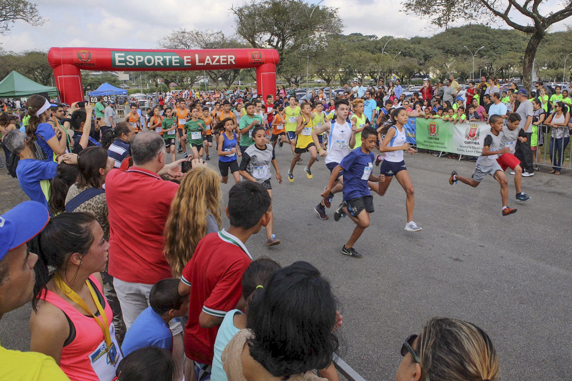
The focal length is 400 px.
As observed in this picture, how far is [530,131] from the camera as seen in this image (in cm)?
954

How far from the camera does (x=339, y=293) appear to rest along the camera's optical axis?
4.42 m

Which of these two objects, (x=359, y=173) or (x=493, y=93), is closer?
(x=359, y=173)

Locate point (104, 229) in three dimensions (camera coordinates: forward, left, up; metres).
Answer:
(3.13, 1.42, -0.30)

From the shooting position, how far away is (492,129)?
6664mm

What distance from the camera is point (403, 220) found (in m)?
6.66

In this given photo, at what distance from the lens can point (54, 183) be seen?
3500 millimetres

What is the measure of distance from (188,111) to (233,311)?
11571 mm

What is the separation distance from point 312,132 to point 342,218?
2.70 meters

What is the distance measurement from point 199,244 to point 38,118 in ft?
12.7

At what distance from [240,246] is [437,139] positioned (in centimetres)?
1084

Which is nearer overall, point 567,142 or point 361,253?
point 361,253

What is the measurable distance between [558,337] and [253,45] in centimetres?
3258

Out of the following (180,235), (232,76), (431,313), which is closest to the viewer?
(180,235)

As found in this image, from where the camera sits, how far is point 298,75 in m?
45.7

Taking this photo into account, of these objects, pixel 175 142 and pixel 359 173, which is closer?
pixel 359 173

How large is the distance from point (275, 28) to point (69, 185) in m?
30.1

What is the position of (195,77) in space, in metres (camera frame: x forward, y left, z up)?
(59.59, 13.46, 16.87)

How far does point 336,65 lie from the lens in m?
39.7

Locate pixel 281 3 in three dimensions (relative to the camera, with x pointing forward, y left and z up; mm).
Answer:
(30547, 346, 14291)

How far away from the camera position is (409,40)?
78.9 meters

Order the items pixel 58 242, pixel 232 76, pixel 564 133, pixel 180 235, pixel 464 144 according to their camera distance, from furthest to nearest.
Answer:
pixel 232 76 → pixel 464 144 → pixel 564 133 → pixel 180 235 → pixel 58 242

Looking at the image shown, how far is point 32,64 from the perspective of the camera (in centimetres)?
4362
